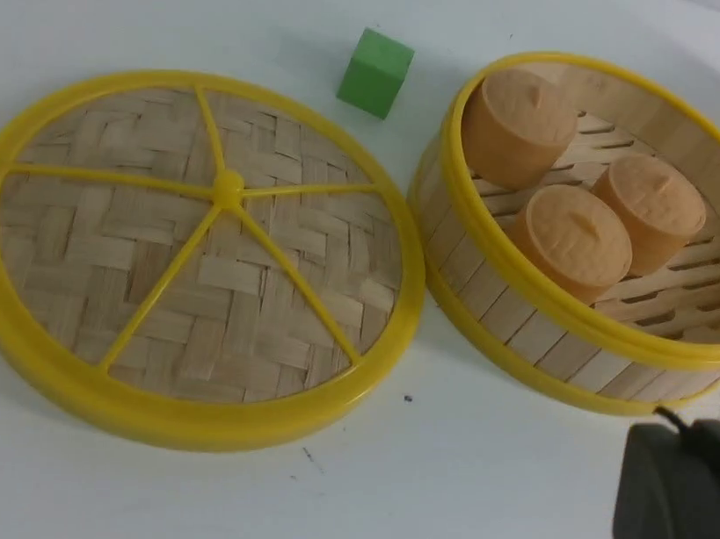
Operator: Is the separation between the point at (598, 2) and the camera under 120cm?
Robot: yes
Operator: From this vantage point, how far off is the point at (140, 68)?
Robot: roughly 47.2cm
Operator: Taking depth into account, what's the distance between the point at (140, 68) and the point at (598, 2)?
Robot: roughly 43.8cm
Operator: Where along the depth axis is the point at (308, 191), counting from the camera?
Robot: roughly 41.0cm
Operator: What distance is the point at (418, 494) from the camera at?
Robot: roughly 36.5cm
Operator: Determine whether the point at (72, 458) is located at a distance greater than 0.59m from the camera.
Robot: no
